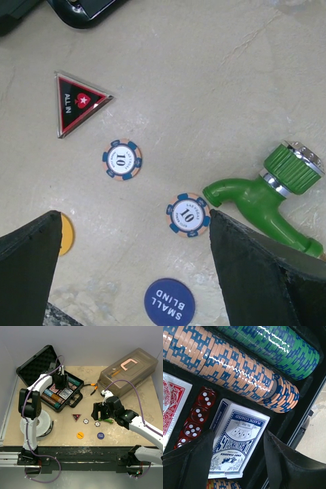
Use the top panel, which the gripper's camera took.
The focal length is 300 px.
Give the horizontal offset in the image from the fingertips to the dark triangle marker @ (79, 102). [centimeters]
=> Left: 5.7 centimeters.
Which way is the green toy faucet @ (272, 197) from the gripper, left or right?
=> Right.
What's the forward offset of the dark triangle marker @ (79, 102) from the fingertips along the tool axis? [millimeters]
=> Approximately 169 millimeters.
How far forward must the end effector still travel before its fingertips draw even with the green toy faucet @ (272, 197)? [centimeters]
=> Approximately 5.6 centimeters.
